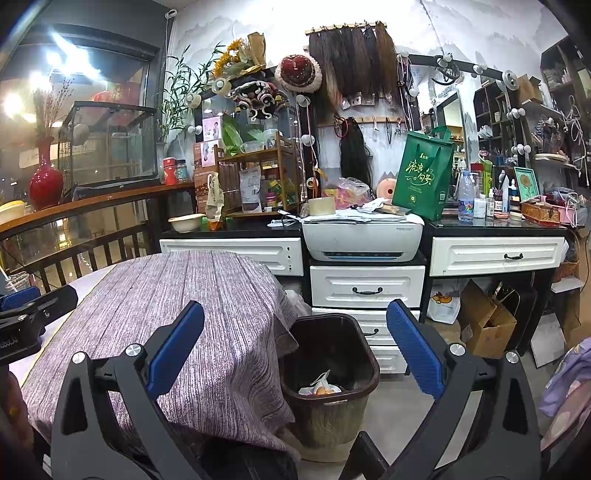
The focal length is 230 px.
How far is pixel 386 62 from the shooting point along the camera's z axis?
2.669 ft

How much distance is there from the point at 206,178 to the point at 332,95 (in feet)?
2.691

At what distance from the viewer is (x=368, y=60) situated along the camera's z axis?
841mm

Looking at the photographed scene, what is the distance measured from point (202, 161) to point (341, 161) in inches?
30.31

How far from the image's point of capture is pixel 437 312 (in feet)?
2.858

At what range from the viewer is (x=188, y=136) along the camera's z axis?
51.54 inches

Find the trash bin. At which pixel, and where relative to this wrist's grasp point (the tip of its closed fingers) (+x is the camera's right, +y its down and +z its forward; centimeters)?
(329,366), offset (10.6, 38.0, 52.8)

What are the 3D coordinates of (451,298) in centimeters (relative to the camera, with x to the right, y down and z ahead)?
(74.9, 28.5, 88.4)

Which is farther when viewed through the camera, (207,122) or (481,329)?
(207,122)

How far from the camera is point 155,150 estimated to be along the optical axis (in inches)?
44.56

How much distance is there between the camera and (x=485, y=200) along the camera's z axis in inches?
28.29

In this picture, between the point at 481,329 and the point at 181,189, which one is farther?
the point at 181,189

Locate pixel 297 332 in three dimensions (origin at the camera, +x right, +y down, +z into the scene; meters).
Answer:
(0.003, 0.270, 0.623)

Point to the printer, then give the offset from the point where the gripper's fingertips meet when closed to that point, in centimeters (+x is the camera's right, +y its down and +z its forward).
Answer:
(364,236), offset (21.8, -4.4, 58.6)

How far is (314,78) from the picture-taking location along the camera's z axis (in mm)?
889

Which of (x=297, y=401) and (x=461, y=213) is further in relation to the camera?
(x=461, y=213)

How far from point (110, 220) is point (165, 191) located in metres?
0.592

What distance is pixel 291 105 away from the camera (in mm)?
1041

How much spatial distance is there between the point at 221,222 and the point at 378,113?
3.078ft

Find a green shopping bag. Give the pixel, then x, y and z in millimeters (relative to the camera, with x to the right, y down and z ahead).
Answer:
[423,177], at (465, -225, 720)
